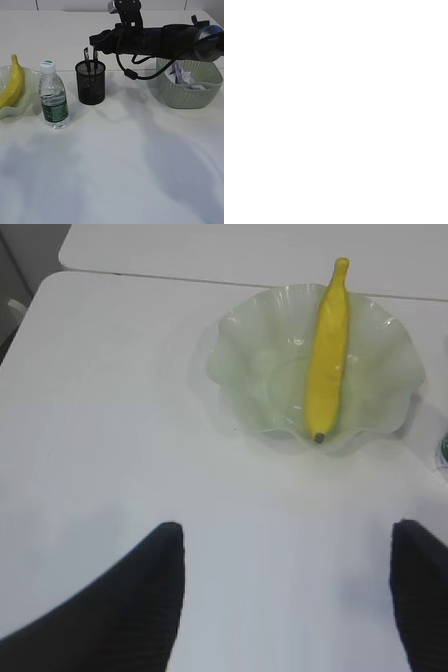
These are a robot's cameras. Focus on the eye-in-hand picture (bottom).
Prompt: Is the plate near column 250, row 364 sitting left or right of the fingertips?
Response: left

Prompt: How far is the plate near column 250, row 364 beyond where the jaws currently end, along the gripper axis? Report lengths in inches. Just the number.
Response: 15.6

